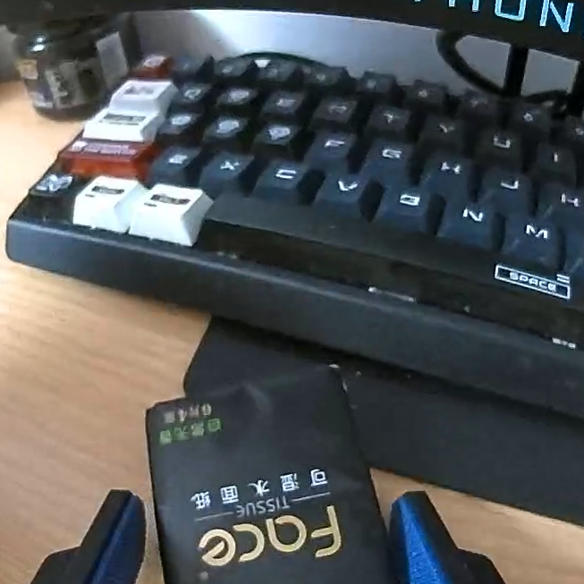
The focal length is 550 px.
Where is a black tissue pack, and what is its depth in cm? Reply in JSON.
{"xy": [277, 569], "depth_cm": 10.3}
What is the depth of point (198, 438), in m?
0.12
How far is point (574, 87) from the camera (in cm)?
16.6
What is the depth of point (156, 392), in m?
0.15
